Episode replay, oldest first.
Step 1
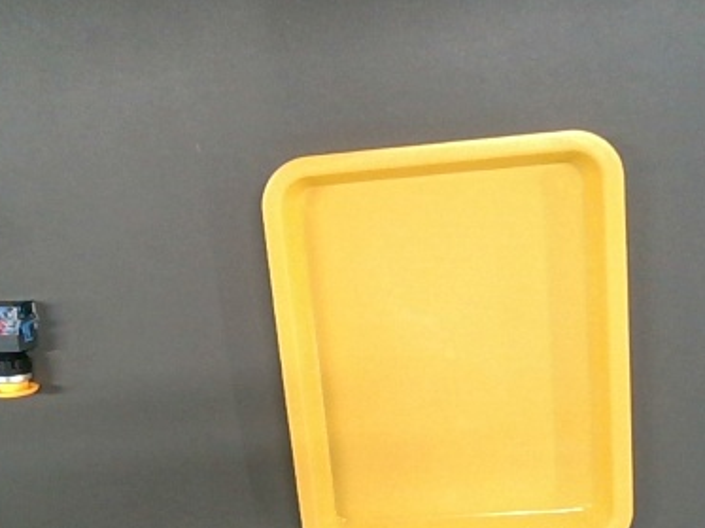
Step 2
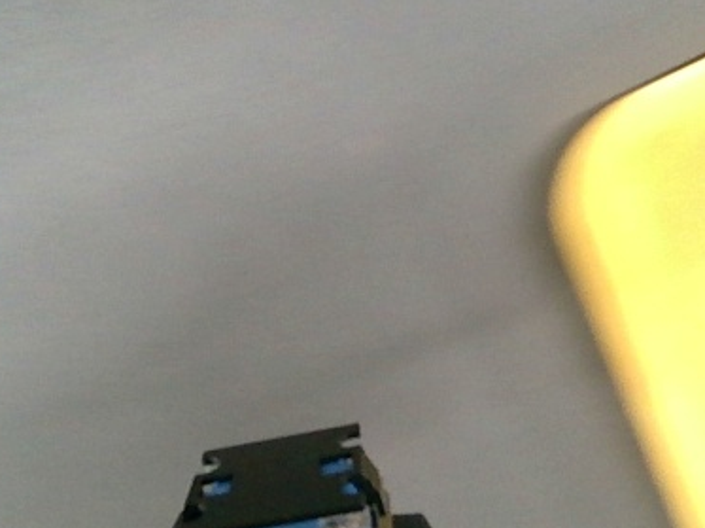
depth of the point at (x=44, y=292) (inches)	11.8
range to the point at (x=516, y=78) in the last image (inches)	10.2
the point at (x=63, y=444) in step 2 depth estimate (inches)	13.0
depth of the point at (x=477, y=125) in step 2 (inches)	10.4
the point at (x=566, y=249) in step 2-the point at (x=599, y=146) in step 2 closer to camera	point at (x=599, y=146) in step 2
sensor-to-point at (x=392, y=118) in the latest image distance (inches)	10.5
